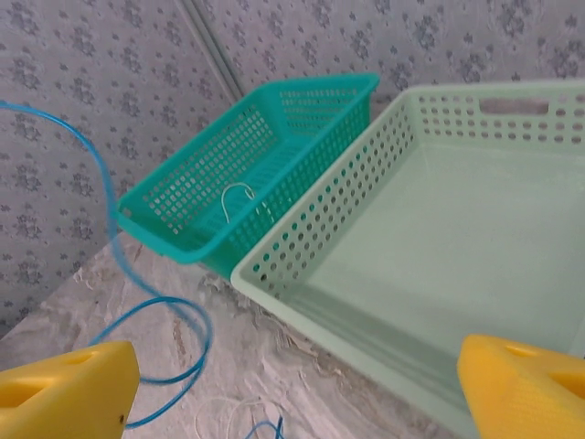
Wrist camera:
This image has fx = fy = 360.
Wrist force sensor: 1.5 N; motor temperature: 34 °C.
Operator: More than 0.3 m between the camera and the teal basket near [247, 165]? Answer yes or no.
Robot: Yes.
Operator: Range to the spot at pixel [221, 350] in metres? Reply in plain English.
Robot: The distance between the lens and the spot at pixel [221, 350] is 0.381 m.
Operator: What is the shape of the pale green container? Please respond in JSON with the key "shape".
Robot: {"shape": "rectangular"}
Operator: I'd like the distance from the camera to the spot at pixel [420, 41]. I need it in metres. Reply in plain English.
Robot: The depth of the spot at pixel [420, 41] is 0.540 m.
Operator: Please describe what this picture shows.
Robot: Two perforated plastic baskets, one teal and one pale green, rest on a marbled surface beside a loose blue cable, with patterned wallpaper behind them and yellow gripper fingers in the foreground.
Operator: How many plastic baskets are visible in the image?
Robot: Two baskets.
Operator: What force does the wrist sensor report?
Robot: The wrist sensor reports a force of 1.5 N.
